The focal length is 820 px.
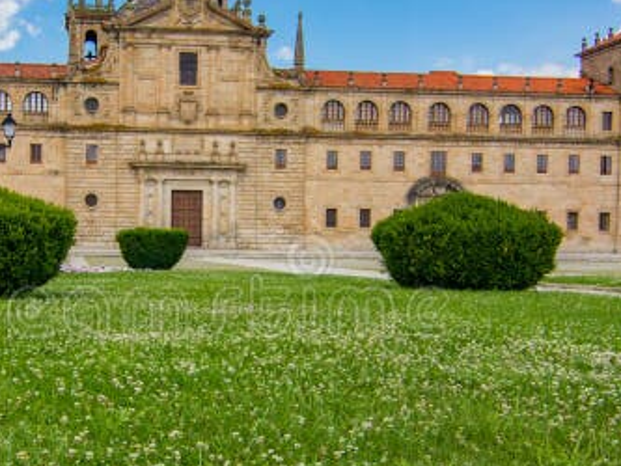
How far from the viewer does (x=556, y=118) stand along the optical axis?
6356 centimetres

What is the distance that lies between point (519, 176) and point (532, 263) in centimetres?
4333

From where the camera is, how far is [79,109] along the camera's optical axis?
5447 centimetres

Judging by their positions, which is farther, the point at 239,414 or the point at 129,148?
the point at 129,148

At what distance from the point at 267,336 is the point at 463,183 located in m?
52.6

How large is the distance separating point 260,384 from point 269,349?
76.5 inches

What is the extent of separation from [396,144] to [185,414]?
55251 millimetres

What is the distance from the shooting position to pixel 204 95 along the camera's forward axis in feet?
183

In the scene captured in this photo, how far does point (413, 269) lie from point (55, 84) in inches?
1619

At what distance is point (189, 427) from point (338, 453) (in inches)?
44.3

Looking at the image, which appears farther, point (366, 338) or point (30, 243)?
point (30, 243)

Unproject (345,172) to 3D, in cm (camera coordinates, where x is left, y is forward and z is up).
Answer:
(-231, 5879, 418)

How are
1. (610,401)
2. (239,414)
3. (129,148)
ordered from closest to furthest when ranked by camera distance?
(239,414)
(610,401)
(129,148)

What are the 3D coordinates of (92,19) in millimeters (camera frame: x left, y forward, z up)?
(16207, 60152, 15809)

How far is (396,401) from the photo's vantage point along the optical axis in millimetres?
6483

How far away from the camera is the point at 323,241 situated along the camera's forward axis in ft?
190

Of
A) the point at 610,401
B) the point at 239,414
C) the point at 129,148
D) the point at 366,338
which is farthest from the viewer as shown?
the point at 129,148

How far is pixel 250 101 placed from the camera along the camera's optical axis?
186 feet

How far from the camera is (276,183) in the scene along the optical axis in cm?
5719

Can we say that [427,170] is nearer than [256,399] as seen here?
No

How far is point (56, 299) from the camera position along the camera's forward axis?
14644 mm

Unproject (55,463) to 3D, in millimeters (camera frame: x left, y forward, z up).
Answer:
(1457, 4470, -1317)

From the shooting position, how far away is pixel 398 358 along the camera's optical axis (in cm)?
847
